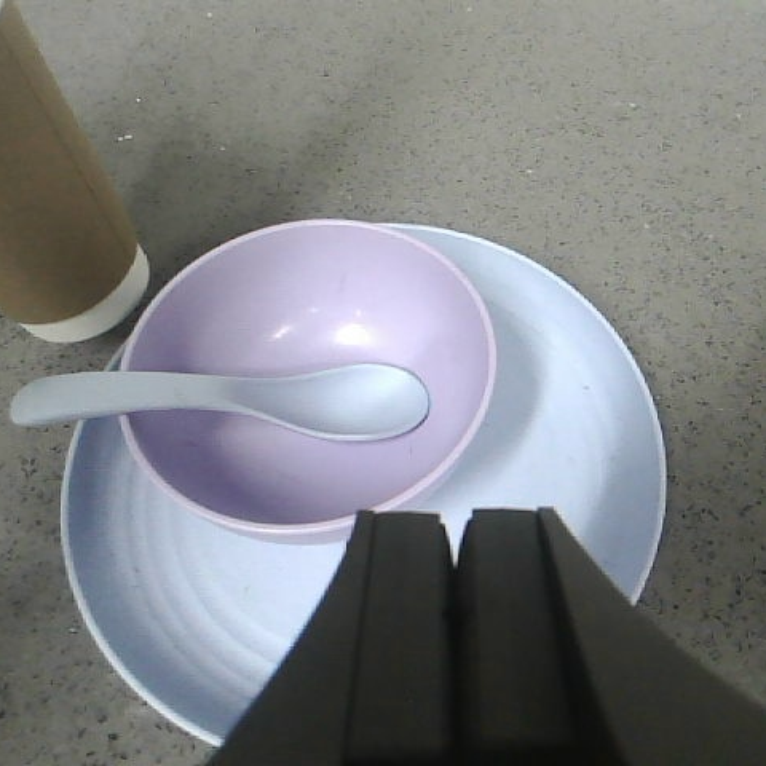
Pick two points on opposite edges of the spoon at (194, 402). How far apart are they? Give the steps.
True size ≈ 15.1 cm
Endpoints: (11, 402), (428, 402)
Size in pixels = 428 - 11 = 417 px
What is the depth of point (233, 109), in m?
0.46
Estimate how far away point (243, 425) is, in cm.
32.6
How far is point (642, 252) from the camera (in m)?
0.39
